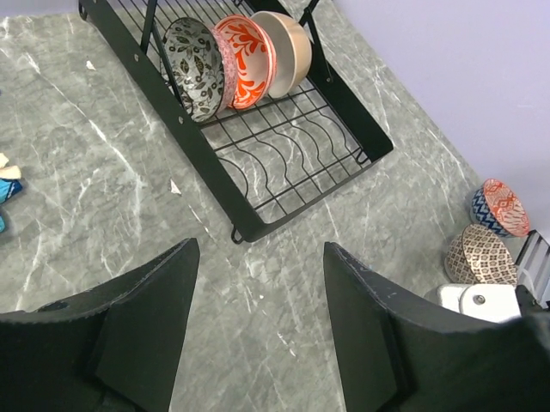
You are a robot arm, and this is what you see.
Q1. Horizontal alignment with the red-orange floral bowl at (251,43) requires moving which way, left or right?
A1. left

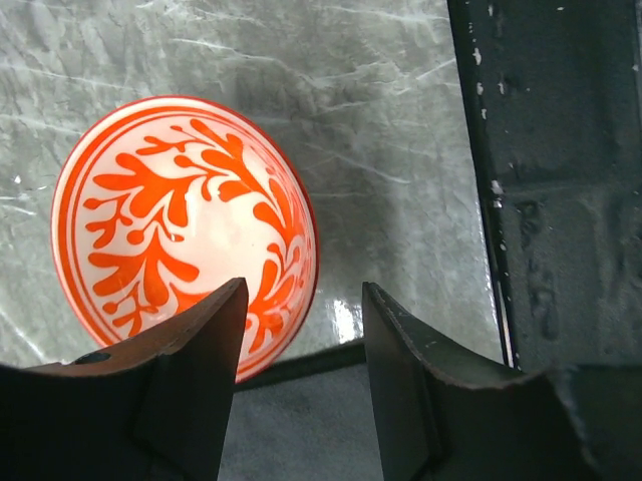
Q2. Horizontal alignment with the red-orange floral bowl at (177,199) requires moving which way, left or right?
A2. left

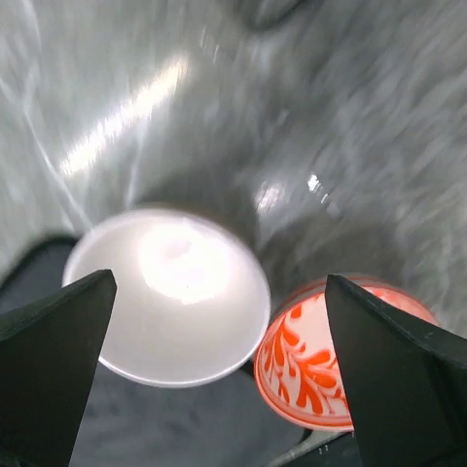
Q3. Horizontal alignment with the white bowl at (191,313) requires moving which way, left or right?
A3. left

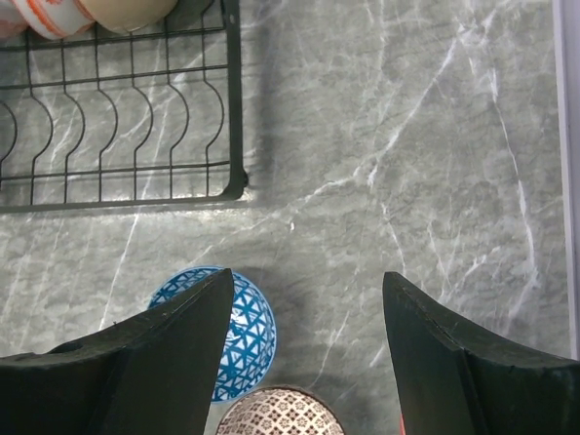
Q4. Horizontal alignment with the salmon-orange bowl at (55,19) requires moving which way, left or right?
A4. left

